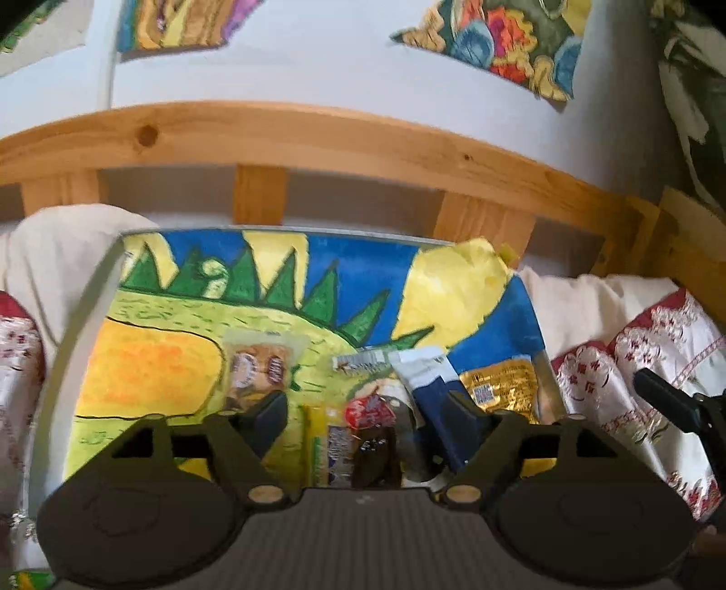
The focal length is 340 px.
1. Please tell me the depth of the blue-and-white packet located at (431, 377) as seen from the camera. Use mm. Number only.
224
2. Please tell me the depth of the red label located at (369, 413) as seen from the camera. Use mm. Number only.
194
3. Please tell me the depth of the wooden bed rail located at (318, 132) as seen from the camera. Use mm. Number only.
239
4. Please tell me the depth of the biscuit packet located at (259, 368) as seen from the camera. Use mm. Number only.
186
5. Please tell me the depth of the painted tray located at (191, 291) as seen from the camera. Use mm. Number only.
244
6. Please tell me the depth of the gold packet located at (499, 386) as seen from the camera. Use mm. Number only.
221
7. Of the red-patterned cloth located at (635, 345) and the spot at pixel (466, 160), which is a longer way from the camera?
spot at pixel (466, 160)
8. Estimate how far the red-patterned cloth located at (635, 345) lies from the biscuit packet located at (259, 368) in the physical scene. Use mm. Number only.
293
